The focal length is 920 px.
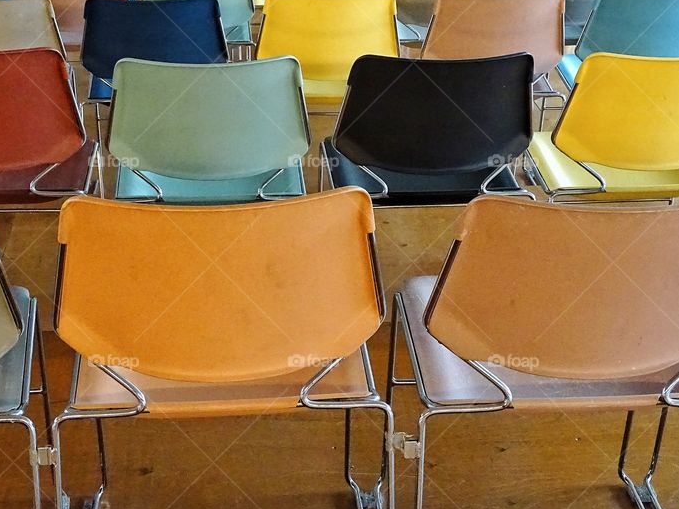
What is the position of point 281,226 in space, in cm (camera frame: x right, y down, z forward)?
(-11, -5, 173)

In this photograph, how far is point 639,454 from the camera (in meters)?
2.73

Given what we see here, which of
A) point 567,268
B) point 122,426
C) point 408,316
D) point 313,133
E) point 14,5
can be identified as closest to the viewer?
point 567,268

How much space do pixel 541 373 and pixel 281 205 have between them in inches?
26.9

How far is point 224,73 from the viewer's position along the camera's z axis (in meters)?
2.71

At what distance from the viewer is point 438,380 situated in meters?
2.09

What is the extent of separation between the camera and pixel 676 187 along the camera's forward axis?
10.0 ft

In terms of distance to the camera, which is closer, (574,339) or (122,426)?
(574,339)

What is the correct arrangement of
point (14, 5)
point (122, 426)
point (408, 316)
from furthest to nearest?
1. point (14, 5)
2. point (122, 426)
3. point (408, 316)

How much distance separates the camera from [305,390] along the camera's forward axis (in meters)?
1.96

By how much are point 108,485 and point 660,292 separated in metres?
1.54

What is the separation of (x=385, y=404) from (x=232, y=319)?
0.40 m

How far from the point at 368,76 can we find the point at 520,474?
4.05ft

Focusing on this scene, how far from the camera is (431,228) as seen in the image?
13.1ft

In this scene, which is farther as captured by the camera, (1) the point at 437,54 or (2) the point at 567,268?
(1) the point at 437,54

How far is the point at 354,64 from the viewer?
108 inches

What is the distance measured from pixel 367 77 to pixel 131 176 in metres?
0.90

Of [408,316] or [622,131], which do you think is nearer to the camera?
[408,316]

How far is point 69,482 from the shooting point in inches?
99.8

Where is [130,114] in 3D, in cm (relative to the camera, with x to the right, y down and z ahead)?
(-64, -43, 278)

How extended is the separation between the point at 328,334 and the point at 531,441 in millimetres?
1089

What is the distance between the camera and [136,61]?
2684 millimetres

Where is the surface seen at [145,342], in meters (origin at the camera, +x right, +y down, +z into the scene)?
(-0.39, 0.18, 1.86)
